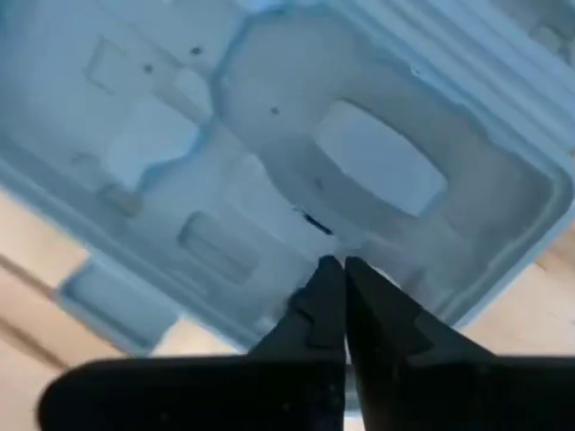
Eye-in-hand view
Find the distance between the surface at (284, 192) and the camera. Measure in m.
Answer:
0.138 metres
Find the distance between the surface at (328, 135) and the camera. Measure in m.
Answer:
0.129 metres
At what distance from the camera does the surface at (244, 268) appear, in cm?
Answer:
14.8 centimetres
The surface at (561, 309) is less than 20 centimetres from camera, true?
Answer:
Yes
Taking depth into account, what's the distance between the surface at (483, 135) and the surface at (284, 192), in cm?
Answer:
6.9 centimetres
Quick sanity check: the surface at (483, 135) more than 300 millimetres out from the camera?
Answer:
No
